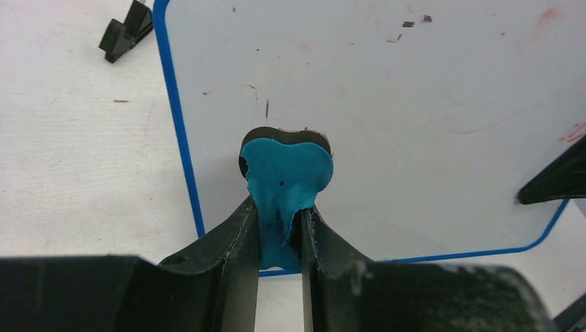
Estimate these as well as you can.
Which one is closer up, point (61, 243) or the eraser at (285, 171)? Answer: The eraser at (285, 171).
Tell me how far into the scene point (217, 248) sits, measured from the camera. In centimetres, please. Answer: 8.5cm.
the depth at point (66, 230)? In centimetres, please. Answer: 21.8cm.
